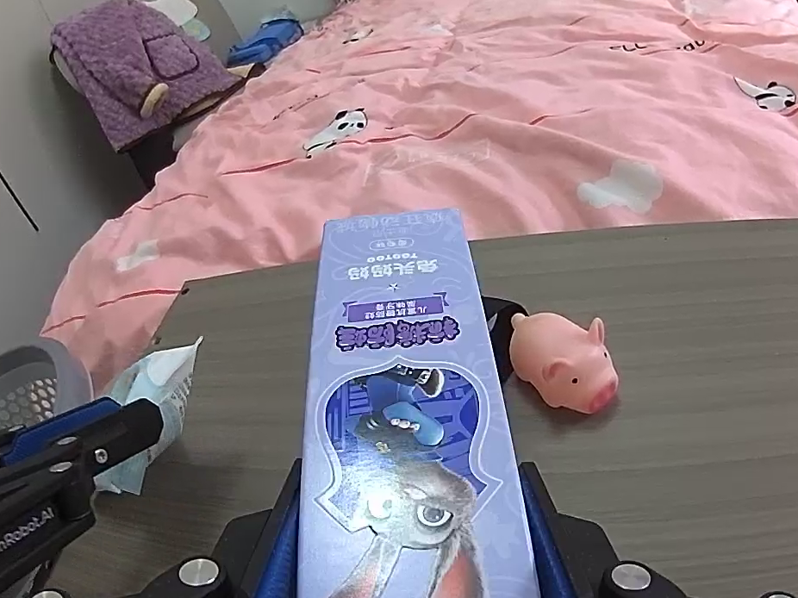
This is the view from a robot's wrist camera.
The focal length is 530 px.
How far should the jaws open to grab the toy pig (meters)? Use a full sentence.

The toy pig measures 0.044 metres across.

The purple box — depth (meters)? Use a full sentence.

Measured from the camera, the purple box is 0.103 metres away.

